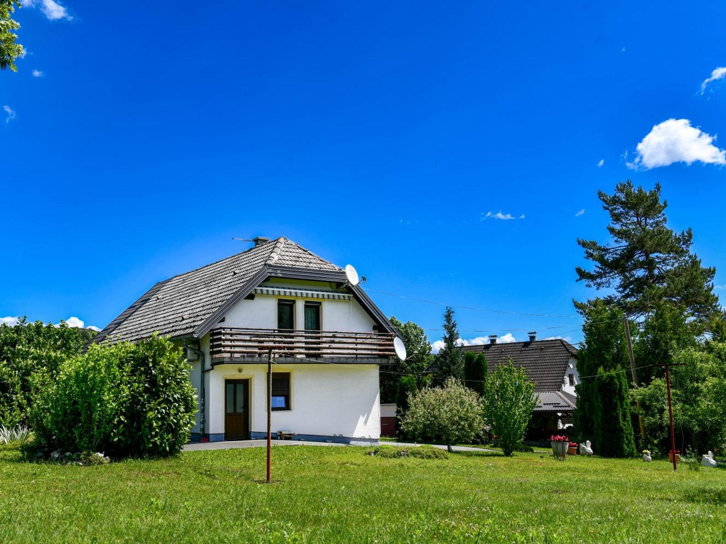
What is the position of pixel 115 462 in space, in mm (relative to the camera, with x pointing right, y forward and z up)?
(-5918, 14743, -4568)

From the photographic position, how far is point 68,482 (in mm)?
11401

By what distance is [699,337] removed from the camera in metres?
38.1

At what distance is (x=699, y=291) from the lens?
3952 cm

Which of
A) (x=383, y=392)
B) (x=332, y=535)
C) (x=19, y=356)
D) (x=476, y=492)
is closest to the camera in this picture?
(x=332, y=535)

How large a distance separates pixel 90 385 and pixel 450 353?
101ft

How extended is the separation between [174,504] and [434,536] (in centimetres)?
421

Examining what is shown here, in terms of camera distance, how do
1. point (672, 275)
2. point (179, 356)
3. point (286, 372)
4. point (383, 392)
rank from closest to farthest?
point (179, 356) → point (286, 372) → point (672, 275) → point (383, 392)

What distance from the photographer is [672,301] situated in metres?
40.0

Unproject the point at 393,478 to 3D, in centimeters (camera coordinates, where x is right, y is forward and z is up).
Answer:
(67, 1349, -452)

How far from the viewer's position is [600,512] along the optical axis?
9.32m

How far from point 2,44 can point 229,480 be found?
1130 cm

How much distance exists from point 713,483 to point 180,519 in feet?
41.0

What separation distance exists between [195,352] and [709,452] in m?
23.4

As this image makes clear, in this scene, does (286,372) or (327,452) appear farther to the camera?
(286,372)

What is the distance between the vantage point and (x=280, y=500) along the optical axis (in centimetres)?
983

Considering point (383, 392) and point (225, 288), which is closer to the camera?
point (225, 288)

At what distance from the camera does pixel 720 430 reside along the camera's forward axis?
30700 mm

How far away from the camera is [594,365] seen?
106 feet

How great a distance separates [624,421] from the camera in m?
29.8

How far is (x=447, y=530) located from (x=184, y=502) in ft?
13.8

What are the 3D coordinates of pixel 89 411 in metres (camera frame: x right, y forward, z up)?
(-6.91, 15.58, -3.53)
